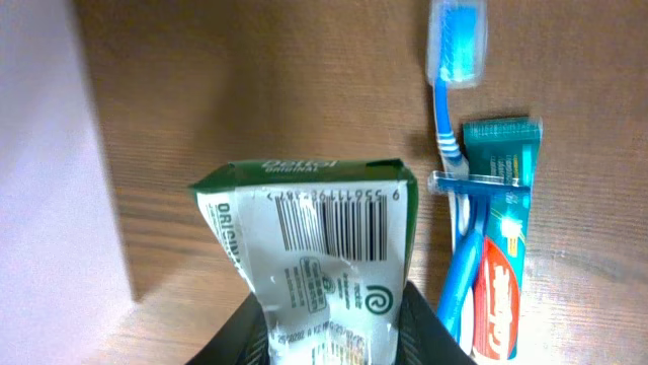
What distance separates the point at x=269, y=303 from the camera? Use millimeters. 77 millimeters
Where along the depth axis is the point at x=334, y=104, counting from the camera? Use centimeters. 17.0 centimeters
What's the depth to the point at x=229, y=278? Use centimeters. 20.2 centimeters
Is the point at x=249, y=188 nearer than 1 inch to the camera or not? No
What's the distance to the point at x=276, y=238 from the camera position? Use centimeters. 6.9 centimeters
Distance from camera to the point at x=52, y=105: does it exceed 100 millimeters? Yes
